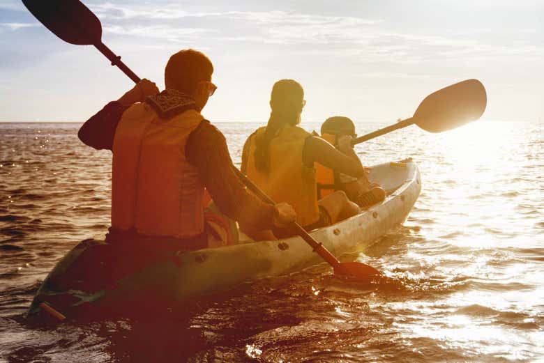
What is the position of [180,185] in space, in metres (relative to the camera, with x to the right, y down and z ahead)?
(-0.61, 0.03, 3.63)

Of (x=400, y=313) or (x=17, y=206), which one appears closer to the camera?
(x=400, y=313)

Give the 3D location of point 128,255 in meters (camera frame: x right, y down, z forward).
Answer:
(-1.01, 0.52, 3.81)

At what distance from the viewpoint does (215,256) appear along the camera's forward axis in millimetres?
4395

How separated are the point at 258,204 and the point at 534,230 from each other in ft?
17.3

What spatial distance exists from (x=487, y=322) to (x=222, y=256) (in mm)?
2117

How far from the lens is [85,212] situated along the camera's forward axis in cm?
890

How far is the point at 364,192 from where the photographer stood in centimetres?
741

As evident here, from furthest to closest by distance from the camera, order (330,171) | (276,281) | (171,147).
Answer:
(330,171), (276,281), (171,147)

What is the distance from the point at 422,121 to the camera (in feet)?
23.3

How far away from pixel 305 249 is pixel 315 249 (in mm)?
381

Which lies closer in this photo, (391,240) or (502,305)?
(502,305)

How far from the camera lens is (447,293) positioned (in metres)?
4.83

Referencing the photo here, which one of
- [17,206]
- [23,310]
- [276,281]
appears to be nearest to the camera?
[23,310]

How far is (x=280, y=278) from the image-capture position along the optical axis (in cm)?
516

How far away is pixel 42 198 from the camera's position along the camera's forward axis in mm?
10469

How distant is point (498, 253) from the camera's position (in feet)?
20.5

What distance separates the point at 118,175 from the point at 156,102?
1.87 ft

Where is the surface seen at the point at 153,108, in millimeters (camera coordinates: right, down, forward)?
(-810, -499, 3699)

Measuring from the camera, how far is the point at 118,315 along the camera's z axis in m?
3.83

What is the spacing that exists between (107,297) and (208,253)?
0.87 m

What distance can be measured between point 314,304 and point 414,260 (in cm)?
193

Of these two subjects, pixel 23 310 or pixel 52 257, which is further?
pixel 52 257
